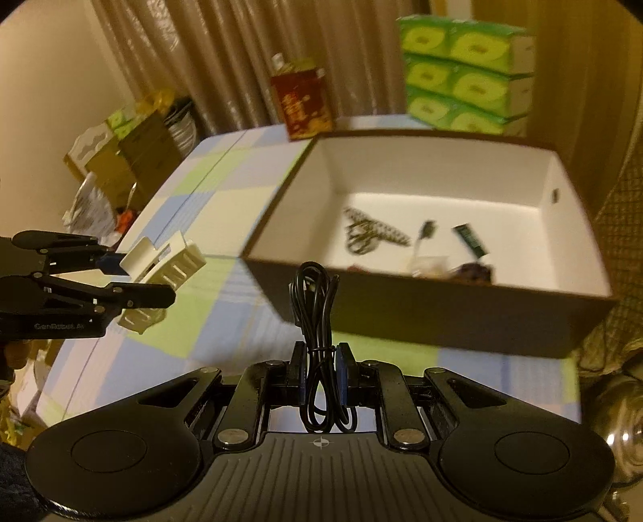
Q: Depth to the surface at [193, 280], please. (Unit: cm) Digits only.
A: 43.5
Q: Depth to the surface at [451, 396], please. (Unit: cm) Digits only.
A: 7.1
Q: Depth to the surface at [166, 48], please. (Unit: cm) Digits only.
A: 117.2
Q: Depth to the surface at [389, 82], please. (Unit: cm) Digits only.
A: 122.7
